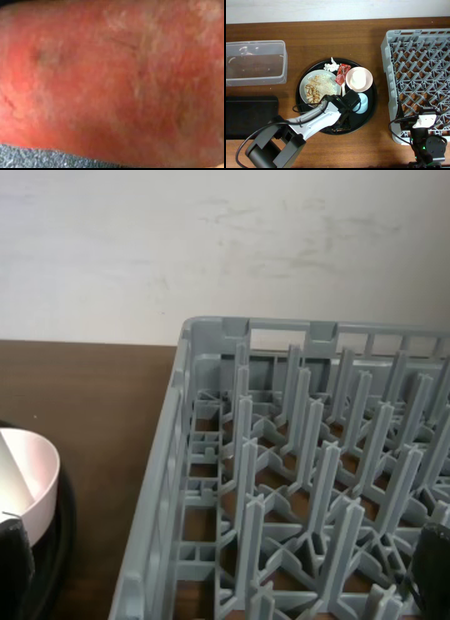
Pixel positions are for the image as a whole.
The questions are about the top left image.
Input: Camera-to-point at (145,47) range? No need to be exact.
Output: Looks like 2 in.
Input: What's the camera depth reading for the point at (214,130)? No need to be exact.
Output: It's 2 in away.
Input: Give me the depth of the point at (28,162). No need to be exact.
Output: 4 in or so.
